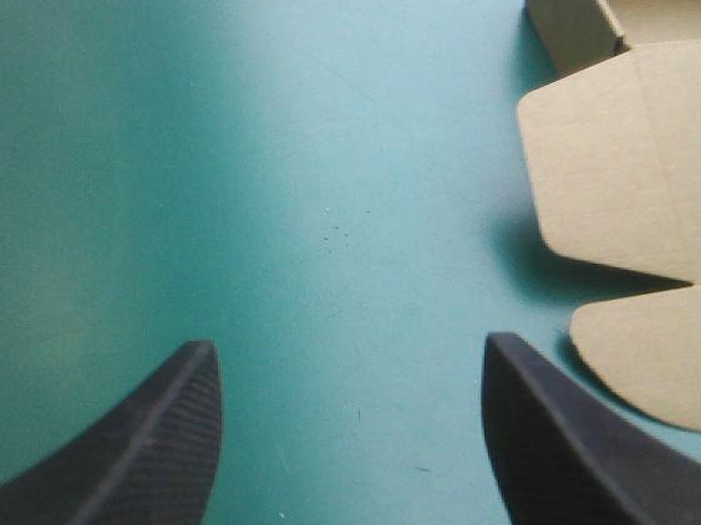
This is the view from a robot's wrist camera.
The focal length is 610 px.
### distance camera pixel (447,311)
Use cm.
~43.6 cm

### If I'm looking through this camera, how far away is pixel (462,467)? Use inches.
~15.0 in

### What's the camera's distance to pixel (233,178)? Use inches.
~20.0 in

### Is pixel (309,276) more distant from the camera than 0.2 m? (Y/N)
Y

